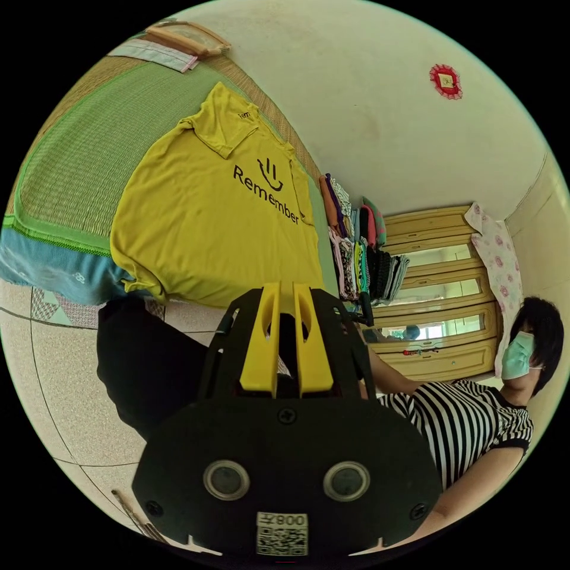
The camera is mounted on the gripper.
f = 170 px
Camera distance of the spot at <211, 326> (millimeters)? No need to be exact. 921
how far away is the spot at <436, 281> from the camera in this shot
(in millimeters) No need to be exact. 1469
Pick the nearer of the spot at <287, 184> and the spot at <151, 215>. spot at <151, 215>
